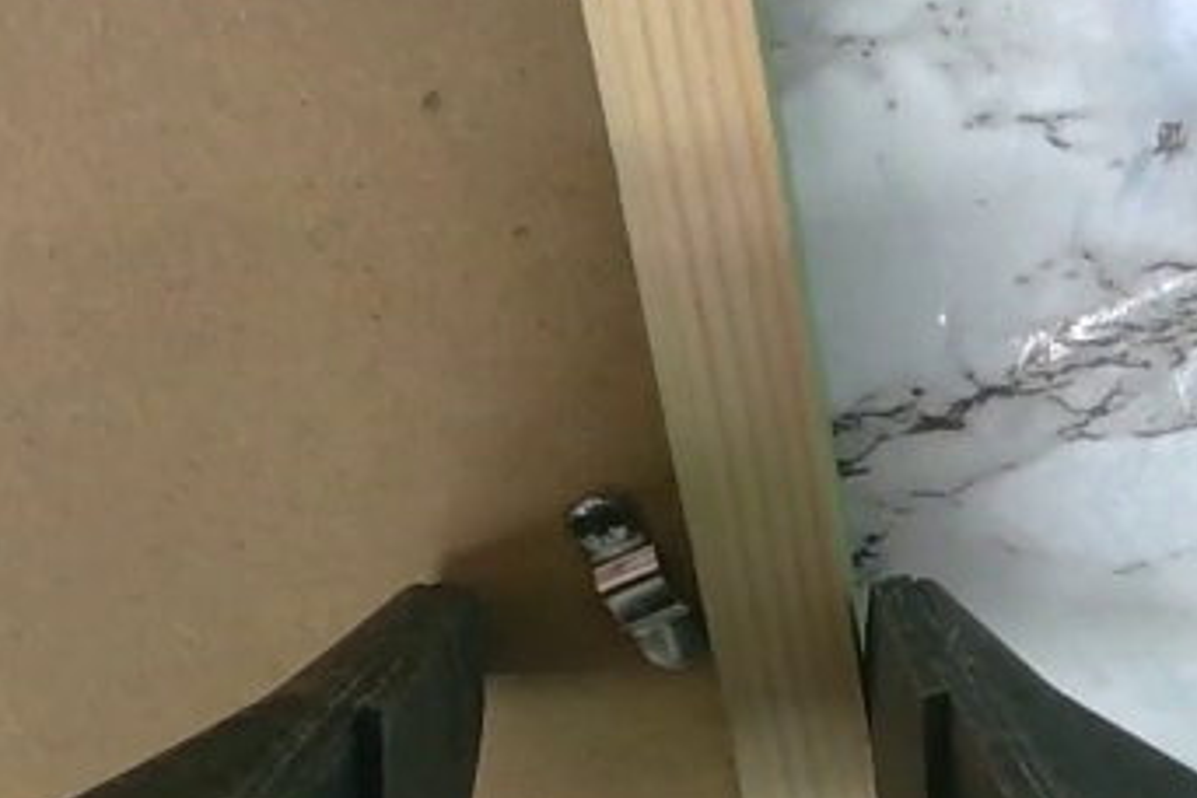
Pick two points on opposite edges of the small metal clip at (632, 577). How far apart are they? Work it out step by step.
Real span ≈ 2.2 cm
Edge pixels: (587, 497), (682, 665)
Span in the image = √((682 - 587)² + (665 - 497)²) = 193 px
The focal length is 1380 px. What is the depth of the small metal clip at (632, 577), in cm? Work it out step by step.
Distance from the camera = focal length · real span / span in the image = 1380 · 2.2 / 193 = 15.7 cm
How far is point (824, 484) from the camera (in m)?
0.135
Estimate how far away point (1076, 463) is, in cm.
15.5
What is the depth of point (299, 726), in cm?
10.1
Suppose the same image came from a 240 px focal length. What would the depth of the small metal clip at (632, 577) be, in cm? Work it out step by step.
Distance from the camera = focal length · real span / span in the image = 240 · 2.2 / 193 = 2.7 cm
